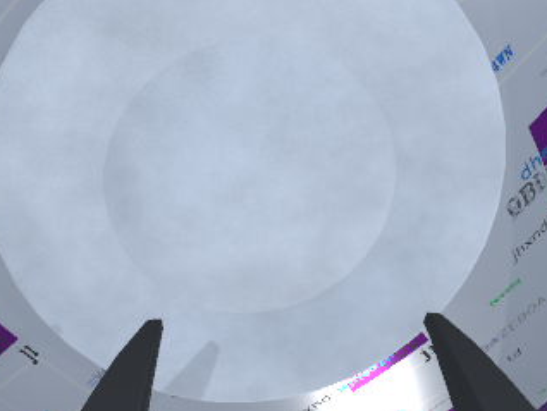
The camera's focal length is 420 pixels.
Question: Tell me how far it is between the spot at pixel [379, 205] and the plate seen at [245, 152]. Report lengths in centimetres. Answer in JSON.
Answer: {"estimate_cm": 7.2}

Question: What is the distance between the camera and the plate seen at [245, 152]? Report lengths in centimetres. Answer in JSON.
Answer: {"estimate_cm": 18.1}

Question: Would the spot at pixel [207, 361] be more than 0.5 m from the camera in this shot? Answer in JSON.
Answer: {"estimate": false}

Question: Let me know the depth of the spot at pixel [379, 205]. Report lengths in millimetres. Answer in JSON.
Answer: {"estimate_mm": 203}

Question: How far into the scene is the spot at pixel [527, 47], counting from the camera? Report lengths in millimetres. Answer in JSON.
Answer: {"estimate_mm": 185}

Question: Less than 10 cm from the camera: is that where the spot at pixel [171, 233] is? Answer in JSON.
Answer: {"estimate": false}

